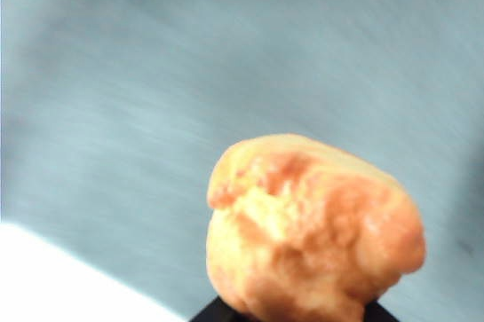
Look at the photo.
Prompt: Give me the width of the bread, please. Measure in inches. Roughly is fine. Write numbers in words.
Response: two inches

Prompt: How far away from the viewer does the bread sit? Measure in inches. Roughly is fine. Write numbers in words.
Response: three inches

